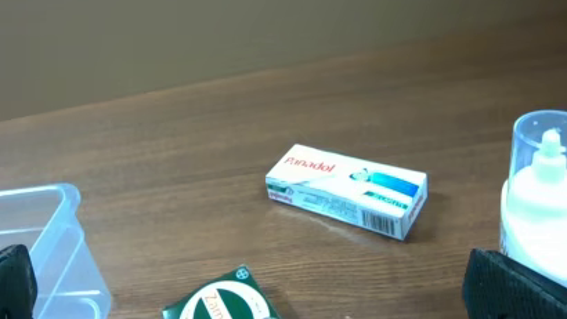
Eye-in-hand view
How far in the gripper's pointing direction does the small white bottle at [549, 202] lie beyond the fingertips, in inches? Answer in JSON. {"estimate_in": 2.9}
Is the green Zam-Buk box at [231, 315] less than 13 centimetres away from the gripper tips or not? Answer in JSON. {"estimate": false}
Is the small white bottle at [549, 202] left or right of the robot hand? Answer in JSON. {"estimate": "right"}
